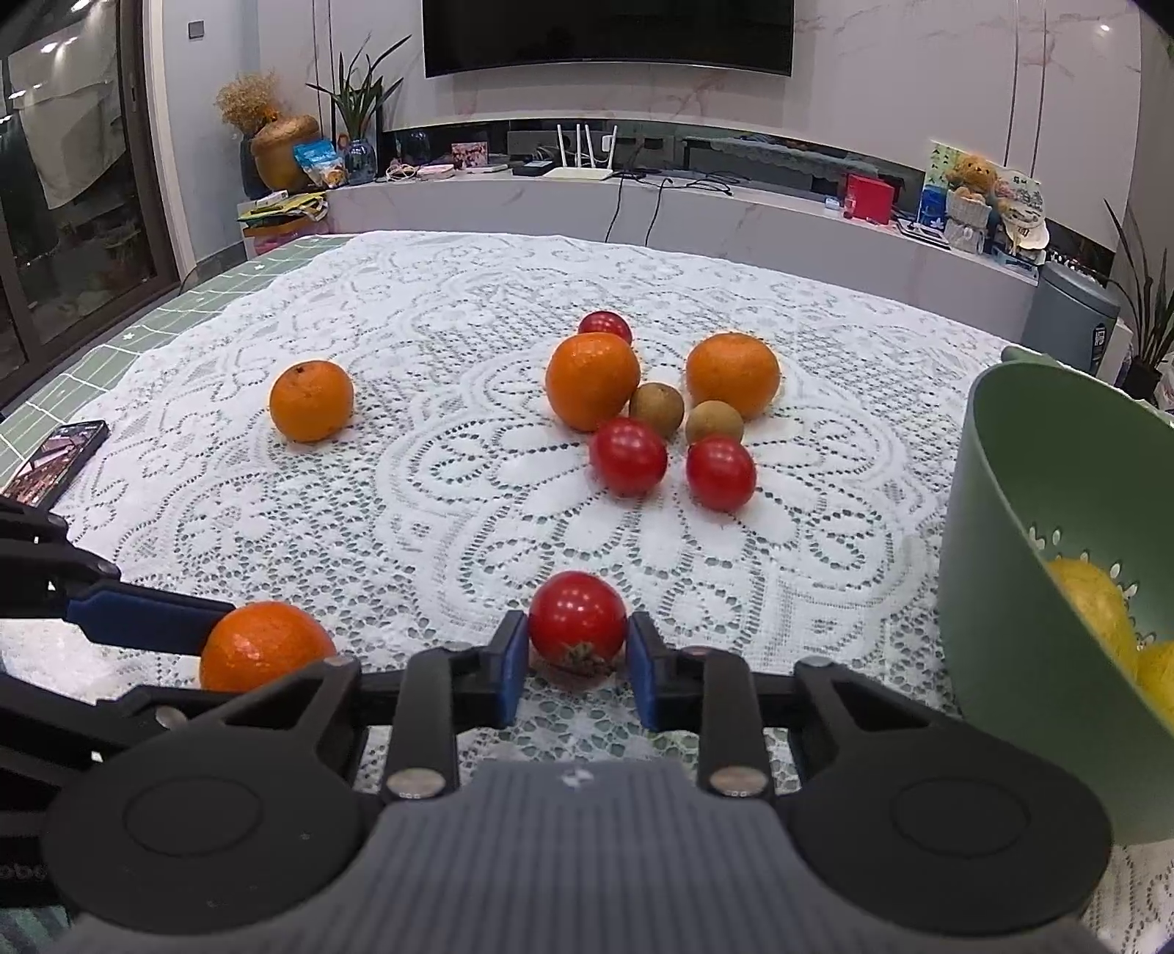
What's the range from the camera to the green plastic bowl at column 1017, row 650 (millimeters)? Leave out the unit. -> 97
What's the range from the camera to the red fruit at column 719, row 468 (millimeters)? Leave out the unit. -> 209
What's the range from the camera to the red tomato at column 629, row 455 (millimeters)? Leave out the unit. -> 215
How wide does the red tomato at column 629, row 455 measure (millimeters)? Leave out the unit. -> 33
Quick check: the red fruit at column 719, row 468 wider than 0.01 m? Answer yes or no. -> Yes
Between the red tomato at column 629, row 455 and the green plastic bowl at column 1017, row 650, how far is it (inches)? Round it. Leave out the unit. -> 6
